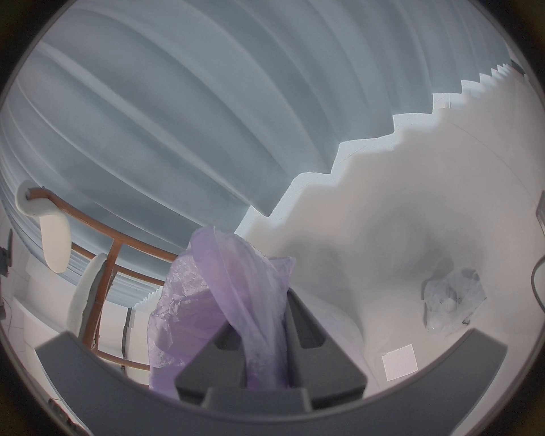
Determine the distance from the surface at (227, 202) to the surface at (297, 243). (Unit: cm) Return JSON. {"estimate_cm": 28.5}
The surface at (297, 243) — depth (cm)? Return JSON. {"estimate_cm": 39.4}
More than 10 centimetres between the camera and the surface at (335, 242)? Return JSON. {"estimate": true}
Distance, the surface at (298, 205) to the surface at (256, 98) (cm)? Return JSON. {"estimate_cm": 31.5}
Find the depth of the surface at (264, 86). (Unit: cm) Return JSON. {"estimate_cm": 22.7}
